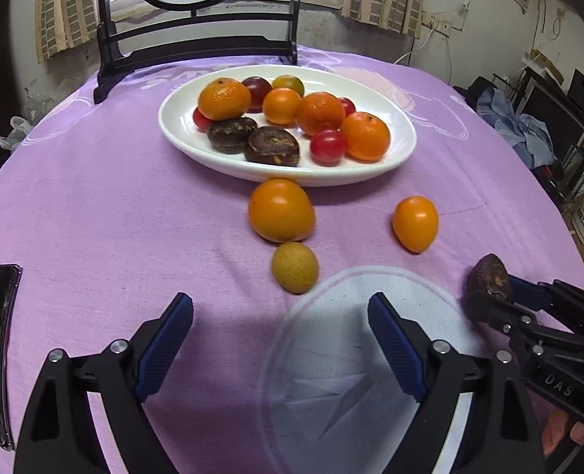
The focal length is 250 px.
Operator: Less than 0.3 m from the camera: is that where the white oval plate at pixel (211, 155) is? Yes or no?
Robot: Yes
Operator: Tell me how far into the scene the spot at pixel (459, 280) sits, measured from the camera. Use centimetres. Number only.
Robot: 15.5
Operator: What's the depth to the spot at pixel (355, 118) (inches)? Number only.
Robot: 7.3
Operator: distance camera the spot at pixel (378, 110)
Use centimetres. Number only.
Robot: 25.9
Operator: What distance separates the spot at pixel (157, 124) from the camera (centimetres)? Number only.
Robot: 22.2
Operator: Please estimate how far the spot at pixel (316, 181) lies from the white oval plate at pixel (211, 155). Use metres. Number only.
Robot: 0.068
